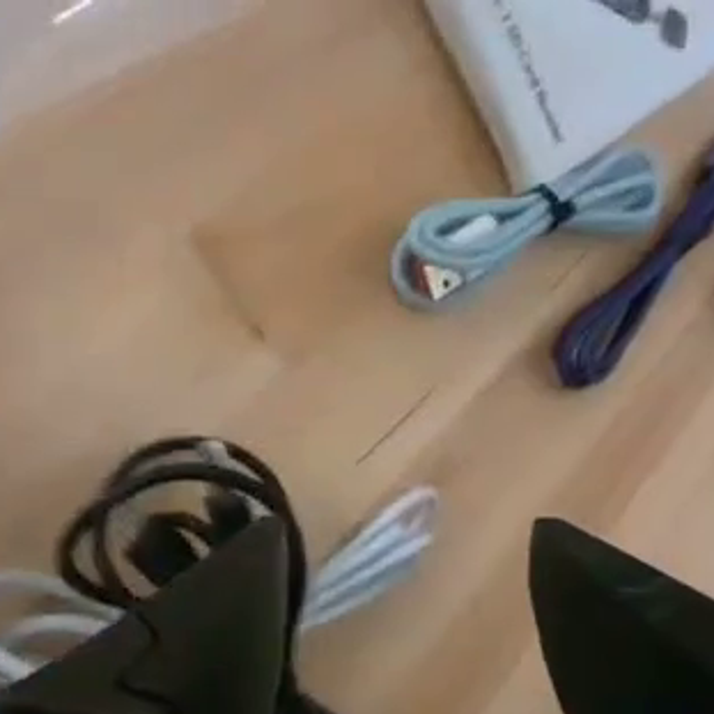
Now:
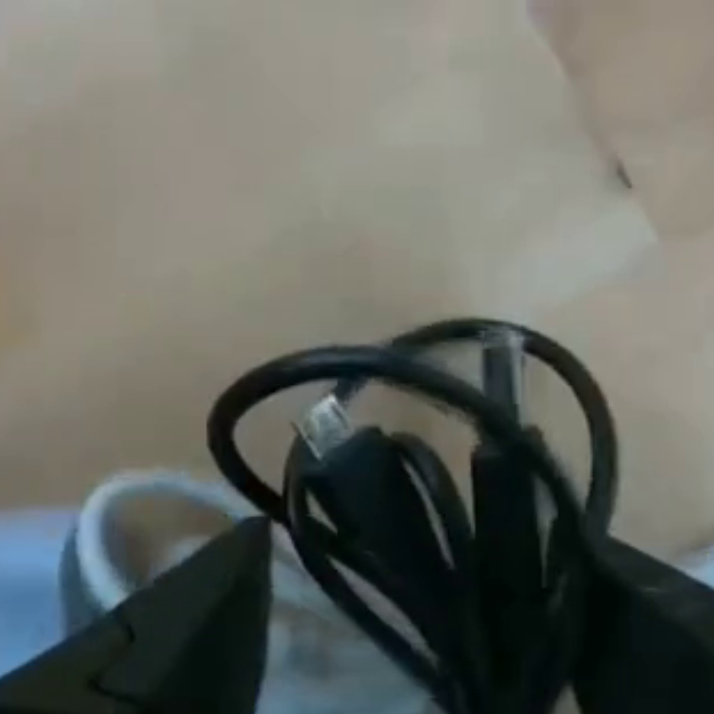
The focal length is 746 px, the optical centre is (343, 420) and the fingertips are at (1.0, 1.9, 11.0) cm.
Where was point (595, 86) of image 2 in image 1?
[235, 281]
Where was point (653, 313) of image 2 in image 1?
[289, 412]
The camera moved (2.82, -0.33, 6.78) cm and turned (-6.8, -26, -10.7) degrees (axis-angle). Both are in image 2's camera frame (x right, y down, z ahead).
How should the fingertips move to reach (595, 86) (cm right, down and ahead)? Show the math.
Match in image 1: (235, 281)
Lens distortion: small
Corrected for the turn = (235, 281) rotated by (6.8, 26, 10.7) degrees = (622, 191)
Shift in y = 191 - 86 = 105 px
Pixels from centre = 191 - 420 = -229 px
Depth = (focal length * move down - pixels from centre * move ahead) / shift = (746 * (-0.33) - (-229) * 6.78) / 105 = (-246.18 - (-1552.62)) / 105 = 1306.44 / 105 = 12.4 cm
Right of the camera = (x - centre x) * depth / focal length = (595 - 343) * 12.4 / 746 = 4.2 cm
Down from the camera = (y - centre y) * depth / focal length = (86 - 420) * 12.4 / 746 = -5.6 cm
From the fingertips = (right, down, depth) - fingertips = (4.2, -5.6, 12.4) - (1.0, 1.9, 11.0) = (3.2, -7.5, 1.4) cm
Is that point where the fingertips would close? no
